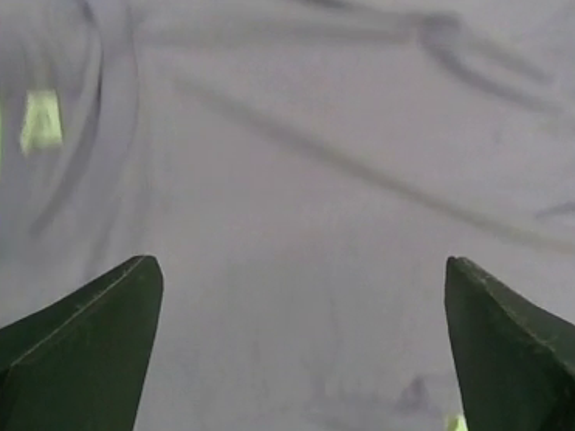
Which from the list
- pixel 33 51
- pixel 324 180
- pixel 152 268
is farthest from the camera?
pixel 324 180

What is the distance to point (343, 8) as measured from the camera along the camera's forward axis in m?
0.379

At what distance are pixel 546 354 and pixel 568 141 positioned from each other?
37.8 cm

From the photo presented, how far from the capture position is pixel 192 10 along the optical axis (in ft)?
1.161

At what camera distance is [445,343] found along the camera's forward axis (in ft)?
1.251

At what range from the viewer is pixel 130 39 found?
344mm

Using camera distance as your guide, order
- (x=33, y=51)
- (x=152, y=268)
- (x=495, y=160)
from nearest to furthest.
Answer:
(x=152, y=268)
(x=33, y=51)
(x=495, y=160)

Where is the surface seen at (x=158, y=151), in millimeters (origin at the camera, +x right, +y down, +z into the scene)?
(-72, -37, 344)

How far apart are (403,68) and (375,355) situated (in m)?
0.183

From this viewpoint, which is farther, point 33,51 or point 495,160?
point 495,160

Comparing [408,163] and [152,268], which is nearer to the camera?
[152,268]

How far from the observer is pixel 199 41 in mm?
354

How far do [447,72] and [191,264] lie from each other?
8.23 inches

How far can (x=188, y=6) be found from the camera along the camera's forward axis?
0.354 meters

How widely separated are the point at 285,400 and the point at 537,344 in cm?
27.9

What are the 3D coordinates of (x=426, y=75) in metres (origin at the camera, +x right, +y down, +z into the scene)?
(0.093, -0.093, 0.391)

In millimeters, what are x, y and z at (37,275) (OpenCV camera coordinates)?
(-128, 30, 324)

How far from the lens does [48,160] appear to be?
12.94 inches

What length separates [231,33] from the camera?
0.359 meters

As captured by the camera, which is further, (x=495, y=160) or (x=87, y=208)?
(x=495, y=160)

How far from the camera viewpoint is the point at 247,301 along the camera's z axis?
0.350 meters

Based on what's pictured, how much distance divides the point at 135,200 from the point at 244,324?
9.2 centimetres
